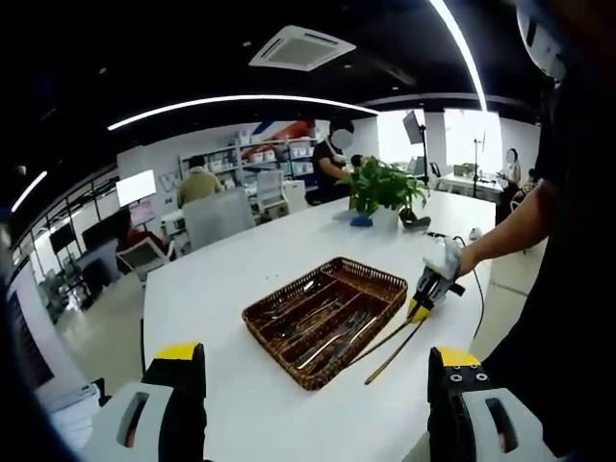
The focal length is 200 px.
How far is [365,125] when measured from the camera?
5579 mm

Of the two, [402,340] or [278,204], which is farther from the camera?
[278,204]

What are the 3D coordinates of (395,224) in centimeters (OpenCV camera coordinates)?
(36.2, -12.9, 93.5)

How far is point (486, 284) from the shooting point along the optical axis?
1.556 ft

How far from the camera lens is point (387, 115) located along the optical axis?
4.911 m

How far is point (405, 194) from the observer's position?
2.506 ft

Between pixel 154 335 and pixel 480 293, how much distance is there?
0.981 meters

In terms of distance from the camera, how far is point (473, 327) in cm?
35.9

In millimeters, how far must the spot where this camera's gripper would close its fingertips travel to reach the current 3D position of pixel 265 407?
290

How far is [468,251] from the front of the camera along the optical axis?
1.240 feet

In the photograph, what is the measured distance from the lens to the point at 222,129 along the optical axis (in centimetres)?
434.1

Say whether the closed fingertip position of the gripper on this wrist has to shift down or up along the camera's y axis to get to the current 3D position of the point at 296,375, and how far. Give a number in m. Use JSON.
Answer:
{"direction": "down", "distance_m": 0.164}

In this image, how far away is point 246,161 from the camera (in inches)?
193.00

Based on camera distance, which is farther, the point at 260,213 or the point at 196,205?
the point at 260,213

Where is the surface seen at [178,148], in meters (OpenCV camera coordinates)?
(-3.672, -2.662, 3.825)

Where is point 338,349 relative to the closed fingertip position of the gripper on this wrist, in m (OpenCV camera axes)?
(0.040, 0.152, 0.261)

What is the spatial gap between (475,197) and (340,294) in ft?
9.940

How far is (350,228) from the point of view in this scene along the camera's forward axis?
100.4 centimetres

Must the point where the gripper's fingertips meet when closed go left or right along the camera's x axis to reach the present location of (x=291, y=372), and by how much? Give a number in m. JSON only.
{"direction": "left", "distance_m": 0.049}

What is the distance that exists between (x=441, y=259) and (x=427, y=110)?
6028mm

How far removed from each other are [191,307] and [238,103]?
17.052ft

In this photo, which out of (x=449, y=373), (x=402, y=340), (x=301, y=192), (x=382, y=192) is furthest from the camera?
(x=301, y=192)

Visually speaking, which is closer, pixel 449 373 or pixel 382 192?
pixel 449 373

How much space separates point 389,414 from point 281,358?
0.217 meters

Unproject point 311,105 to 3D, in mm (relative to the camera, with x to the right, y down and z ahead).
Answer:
(-272, -4436, 5028)

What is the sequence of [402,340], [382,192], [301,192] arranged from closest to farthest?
1. [402,340]
2. [382,192]
3. [301,192]

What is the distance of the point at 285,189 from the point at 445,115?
4.678 m
